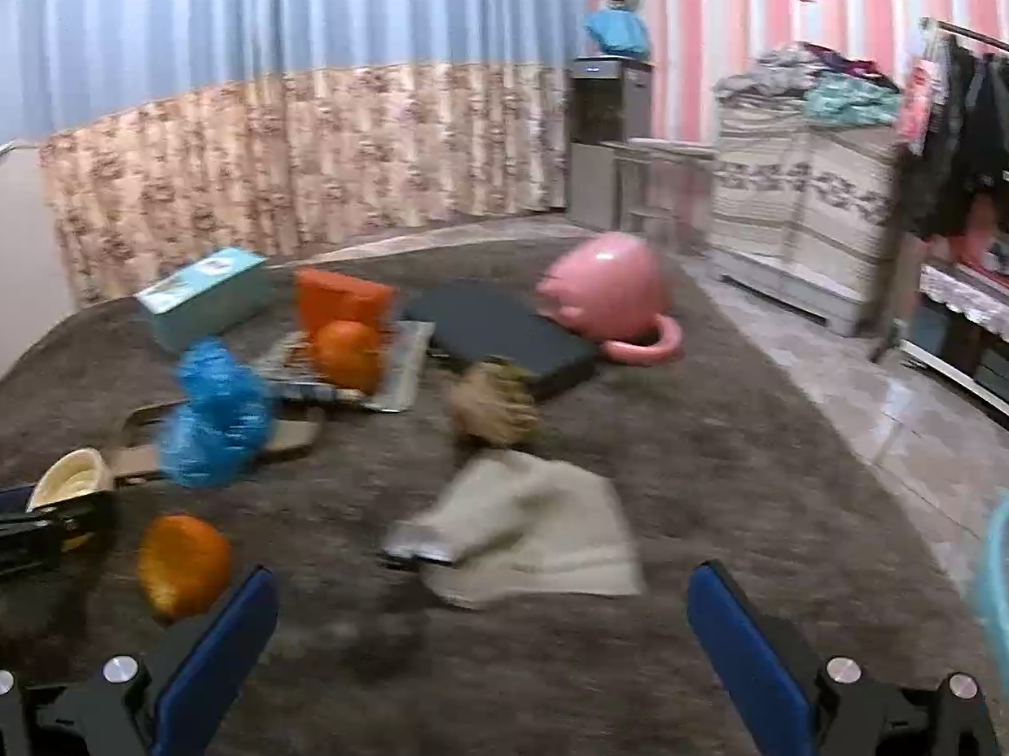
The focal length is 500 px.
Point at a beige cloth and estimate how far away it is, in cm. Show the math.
Location: (520, 524)
Opposite edges: (391, 536), (623, 518)
Size in pixels = sqrt((623 - 391)^2 + (536 - 518)^2) = 233 px
Physical size ≈ 9.3 cm
Depth = focal length * physical size / size in pixels = 500 * 9.3 / 233 = 20.0 cm
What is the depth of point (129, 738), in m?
0.046
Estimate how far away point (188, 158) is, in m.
1.750
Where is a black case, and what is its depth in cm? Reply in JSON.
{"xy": [480, 322], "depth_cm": 35.2}
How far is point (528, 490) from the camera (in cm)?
20.2
